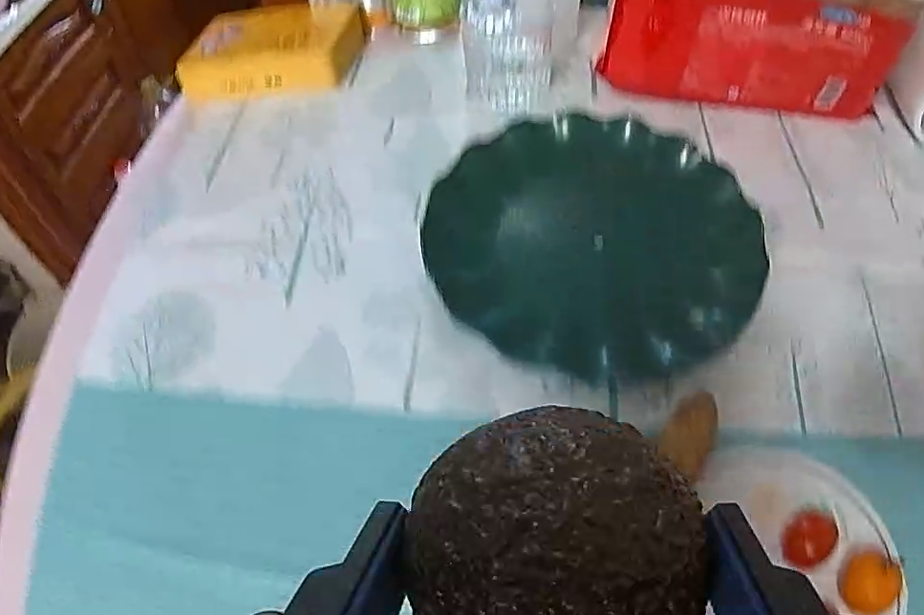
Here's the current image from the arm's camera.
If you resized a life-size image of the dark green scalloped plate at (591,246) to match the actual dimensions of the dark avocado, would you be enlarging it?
no
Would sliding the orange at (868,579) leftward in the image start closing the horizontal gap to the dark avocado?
yes
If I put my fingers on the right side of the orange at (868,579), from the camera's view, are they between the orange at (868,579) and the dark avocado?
no
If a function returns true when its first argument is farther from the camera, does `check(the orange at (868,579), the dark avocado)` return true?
yes
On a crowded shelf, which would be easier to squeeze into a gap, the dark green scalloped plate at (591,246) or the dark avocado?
the dark avocado
